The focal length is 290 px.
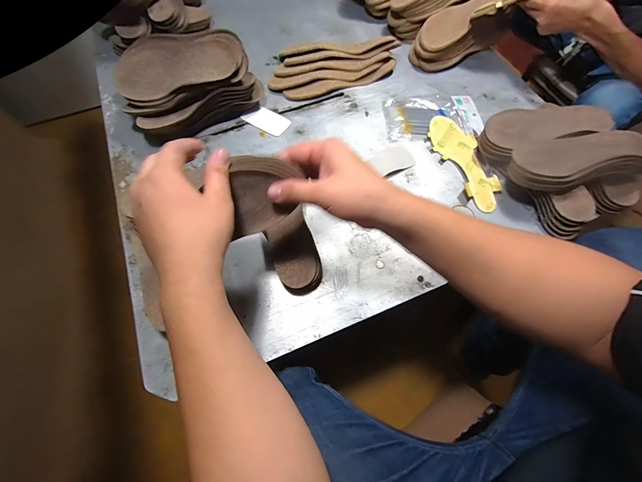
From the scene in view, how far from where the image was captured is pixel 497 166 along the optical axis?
546mm

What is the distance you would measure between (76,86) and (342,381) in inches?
59.53

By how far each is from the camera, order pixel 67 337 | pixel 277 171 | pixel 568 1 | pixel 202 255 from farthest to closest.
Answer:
pixel 67 337 → pixel 568 1 → pixel 277 171 → pixel 202 255

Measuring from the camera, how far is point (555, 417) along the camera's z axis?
0.40 m

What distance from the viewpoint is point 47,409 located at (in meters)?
0.73

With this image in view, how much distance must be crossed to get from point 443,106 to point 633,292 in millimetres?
486

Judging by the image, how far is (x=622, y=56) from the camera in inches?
21.43

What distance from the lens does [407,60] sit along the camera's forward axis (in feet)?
2.20

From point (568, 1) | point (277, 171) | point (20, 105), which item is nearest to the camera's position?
point (277, 171)

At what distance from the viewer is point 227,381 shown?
0.828 ft

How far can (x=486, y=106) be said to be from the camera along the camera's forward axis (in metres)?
0.63

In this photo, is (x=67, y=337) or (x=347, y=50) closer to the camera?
(x=347, y=50)

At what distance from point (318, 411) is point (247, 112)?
565mm

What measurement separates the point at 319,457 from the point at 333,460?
0.05m

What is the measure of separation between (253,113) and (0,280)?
2.810 feet

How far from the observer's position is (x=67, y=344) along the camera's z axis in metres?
0.86

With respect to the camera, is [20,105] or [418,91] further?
[20,105]

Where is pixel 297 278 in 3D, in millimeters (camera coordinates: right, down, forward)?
(-36, 57, 439)

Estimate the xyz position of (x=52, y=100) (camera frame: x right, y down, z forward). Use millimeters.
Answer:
(-1050, -550, 1125)

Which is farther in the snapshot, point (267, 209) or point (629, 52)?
point (629, 52)

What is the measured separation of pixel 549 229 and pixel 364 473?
481mm

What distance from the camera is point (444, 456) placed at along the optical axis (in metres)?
0.40

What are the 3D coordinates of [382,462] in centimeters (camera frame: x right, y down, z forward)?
(7.3, 26.3, 34.1)
